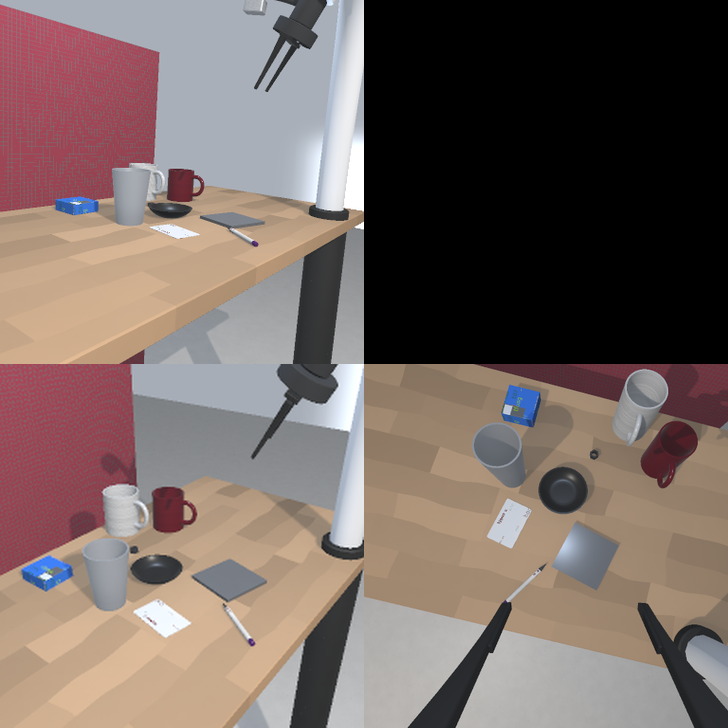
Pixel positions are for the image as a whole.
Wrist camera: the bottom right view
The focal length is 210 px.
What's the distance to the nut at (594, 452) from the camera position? 16.2 in
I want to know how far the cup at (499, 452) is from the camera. 15.2 in
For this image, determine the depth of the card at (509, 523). 16.2 in
